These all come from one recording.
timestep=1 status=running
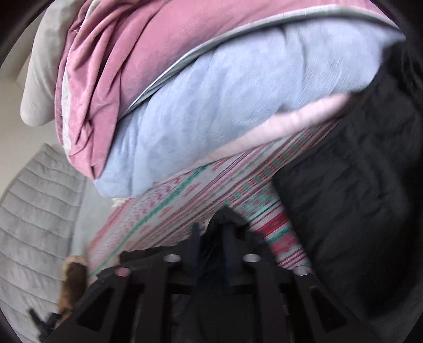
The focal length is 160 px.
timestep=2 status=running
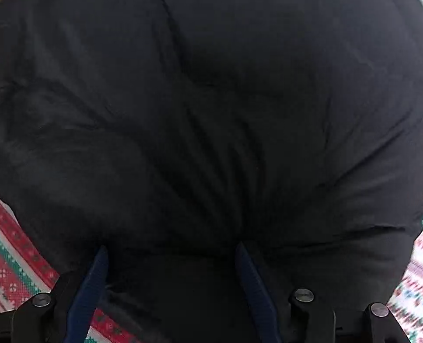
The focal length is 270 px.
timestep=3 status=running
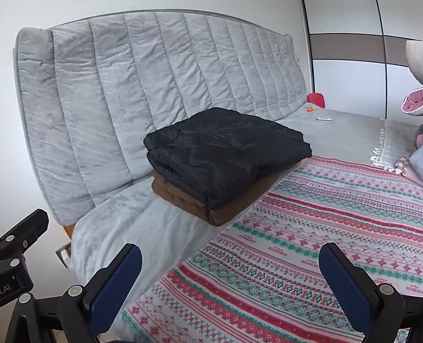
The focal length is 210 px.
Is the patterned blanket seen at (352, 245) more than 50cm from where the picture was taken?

Nope

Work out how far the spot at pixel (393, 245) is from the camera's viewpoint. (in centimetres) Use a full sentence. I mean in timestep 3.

The spot at pixel (393, 245) has a depth from the camera of 30.2cm.

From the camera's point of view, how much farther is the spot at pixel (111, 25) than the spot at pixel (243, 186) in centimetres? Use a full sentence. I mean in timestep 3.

From the camera, the spot at pixel (111, 25) is more distant than the spot at pixel (243, 186) by 10.0cm.

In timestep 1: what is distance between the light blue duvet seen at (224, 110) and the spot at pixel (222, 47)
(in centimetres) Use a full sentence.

The distance from the light blue duvet seen at (224, 110) to the spot at pixel (222, 47) is 8.7cm.

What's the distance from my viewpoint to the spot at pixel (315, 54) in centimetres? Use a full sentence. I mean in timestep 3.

In camera coordinates, the spot at pixel (315, 54) has a depth of 205.9cm.

